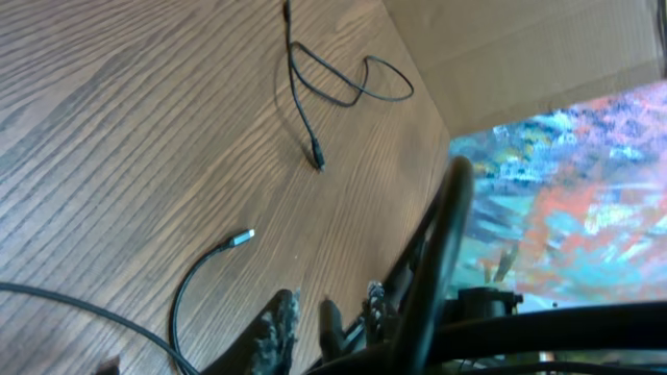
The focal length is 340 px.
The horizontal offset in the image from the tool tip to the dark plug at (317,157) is 2cm to the left.
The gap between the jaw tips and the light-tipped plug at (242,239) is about 26cm.
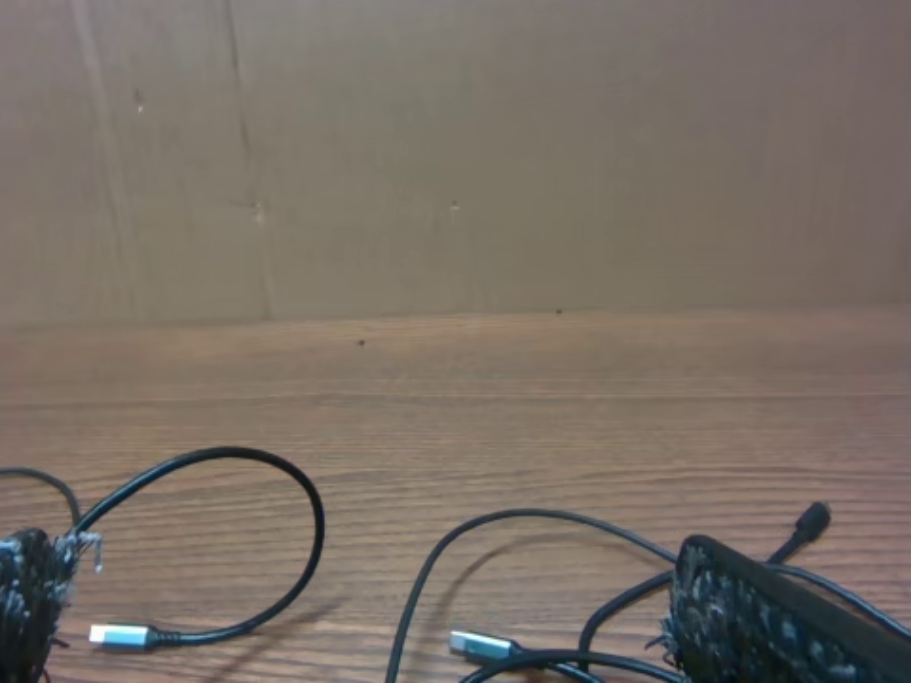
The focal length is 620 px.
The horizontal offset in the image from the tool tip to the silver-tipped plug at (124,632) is 12cm to the left.
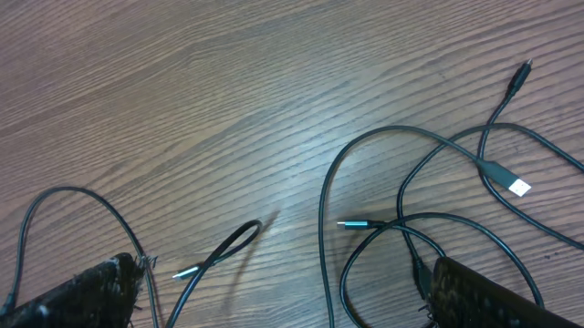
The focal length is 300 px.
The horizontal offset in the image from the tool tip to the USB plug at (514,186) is 19cm to the right.
